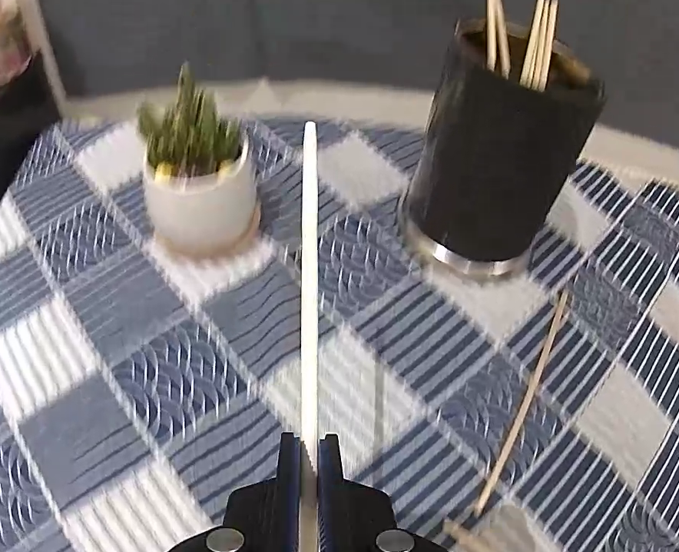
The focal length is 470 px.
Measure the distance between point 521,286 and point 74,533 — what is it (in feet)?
1.163

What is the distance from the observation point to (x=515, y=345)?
0.319 meters

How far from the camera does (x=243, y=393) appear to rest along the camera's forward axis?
10.88 inches

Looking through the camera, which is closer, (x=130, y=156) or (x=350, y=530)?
(x=350, y=530)

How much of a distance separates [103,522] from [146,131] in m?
0.238

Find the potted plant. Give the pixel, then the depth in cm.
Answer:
(199, 178), 28.2 cm

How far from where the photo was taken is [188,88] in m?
0.279

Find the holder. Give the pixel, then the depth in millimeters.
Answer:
(506, 155), 268 millimeters

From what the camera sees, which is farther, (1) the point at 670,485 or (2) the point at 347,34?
(2) the point at 347,34

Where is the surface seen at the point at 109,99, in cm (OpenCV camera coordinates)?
(-25.9, -21.2, 47.6)

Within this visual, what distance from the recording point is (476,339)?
0.318 m

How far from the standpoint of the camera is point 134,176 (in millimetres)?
384

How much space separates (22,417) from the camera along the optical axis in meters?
0.246

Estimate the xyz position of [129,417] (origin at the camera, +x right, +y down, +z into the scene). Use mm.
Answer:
(-127, 84, 257)

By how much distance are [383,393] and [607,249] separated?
26.9cm

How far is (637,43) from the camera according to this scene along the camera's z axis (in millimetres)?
415

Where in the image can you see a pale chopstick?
(308, 294)

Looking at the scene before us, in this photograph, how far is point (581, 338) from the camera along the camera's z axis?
13.00 inches

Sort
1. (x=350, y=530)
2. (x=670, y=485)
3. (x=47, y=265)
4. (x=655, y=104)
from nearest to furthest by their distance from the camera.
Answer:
(x=350, y=530)
(x=670, y=485)
(x=47, y=265)
(x=655, y=104)

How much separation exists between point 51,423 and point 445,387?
0.835 feet
